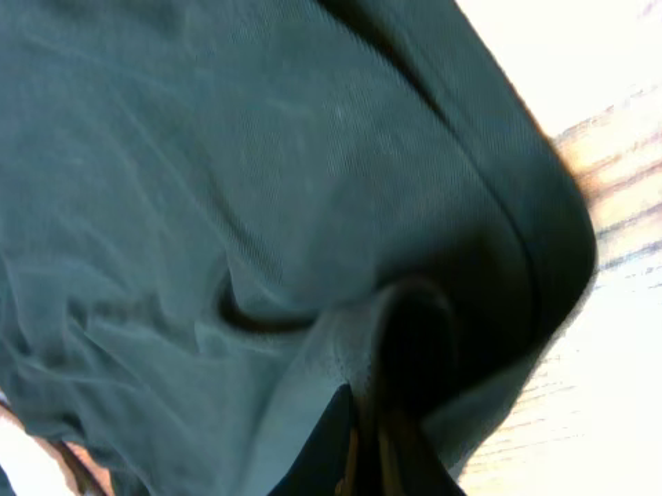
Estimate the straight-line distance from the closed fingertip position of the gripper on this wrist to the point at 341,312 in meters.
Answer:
0.067

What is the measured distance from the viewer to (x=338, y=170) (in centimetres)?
14.4

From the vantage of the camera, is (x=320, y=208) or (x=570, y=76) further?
(x=320, y=208)

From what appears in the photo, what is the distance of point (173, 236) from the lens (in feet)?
0.728

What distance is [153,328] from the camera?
0.278m

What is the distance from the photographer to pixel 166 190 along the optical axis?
8.18 inches

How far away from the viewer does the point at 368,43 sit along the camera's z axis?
4.81 inches

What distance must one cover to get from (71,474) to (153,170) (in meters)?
0.550

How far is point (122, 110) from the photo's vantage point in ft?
0.663

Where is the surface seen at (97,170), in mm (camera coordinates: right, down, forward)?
(-119, -40, 239)

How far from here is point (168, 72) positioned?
0.566 ft

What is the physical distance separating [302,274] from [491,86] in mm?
95

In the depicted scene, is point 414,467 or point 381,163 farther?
point 381,163

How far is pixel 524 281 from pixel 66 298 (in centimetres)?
33.2

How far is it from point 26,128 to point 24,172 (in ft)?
0.125

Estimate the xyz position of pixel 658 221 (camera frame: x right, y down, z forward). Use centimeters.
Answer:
(8.0, -0.7, 10.2)

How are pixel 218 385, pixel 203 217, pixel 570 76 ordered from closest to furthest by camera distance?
pixel 570 76, pixel 203 217, pixel 218 385

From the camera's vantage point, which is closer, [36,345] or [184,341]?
[184,341]

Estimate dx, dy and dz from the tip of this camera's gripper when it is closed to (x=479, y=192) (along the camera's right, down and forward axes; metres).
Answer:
(0.034, -0.050, 0.028)

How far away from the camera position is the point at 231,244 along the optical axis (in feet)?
0.615

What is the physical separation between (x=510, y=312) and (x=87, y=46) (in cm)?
19.7

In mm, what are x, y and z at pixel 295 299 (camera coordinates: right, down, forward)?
(-13, 20, 178)

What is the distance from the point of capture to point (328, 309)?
0.556 feet

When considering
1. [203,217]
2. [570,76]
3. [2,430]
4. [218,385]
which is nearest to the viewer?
[570,76]

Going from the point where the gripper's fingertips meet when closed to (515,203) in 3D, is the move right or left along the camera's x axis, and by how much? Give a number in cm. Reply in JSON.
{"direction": "right", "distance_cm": 4.3}

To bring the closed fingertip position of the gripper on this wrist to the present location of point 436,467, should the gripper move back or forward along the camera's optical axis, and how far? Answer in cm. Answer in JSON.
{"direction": "back", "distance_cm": 3.6}

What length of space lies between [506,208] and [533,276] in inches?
0.86
